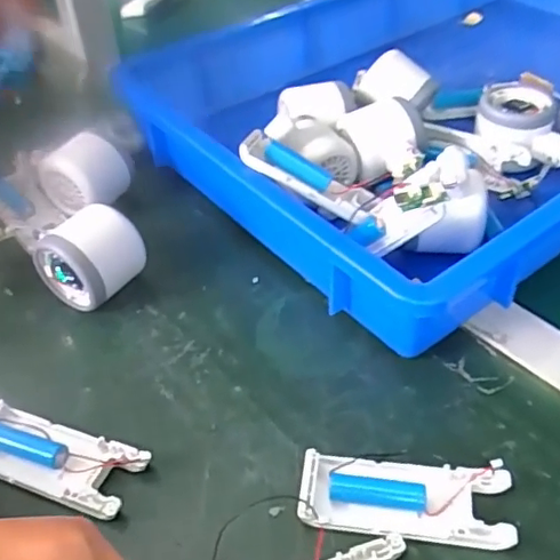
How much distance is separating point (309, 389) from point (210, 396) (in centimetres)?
6.0

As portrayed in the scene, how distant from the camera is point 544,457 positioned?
1.147 feet

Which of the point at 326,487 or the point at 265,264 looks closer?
the point at 326,487

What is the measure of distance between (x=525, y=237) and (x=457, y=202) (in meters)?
0.062

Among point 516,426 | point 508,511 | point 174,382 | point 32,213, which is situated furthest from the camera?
point 32,213

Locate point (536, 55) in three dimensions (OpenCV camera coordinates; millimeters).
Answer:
(285, -249, 704)

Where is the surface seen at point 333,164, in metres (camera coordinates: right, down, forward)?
(0.039, -0.086, 0.474)

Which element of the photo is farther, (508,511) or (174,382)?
(174,382)

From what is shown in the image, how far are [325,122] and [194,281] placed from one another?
15.9 centimetres

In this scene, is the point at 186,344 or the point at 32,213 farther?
the point at 32,213

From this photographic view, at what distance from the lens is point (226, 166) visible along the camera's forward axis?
426 mm

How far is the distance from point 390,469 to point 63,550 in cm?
17.4

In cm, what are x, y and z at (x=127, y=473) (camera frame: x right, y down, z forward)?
(-8.4, 10.7, 35.5)

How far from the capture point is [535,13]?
0.717 metres

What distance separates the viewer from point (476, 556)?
12.39 inches

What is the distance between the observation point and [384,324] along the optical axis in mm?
388

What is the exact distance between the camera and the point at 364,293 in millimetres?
378

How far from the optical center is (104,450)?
14.11 inches

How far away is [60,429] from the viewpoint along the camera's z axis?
373 mm

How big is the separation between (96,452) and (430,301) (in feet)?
0.661

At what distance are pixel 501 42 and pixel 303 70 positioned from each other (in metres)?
0.243

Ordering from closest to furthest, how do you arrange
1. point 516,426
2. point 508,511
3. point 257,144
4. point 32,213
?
1. point 508,511
2. point 516,426
3. point 257,144
4. point 32,213

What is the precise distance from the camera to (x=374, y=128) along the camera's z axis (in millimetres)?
505
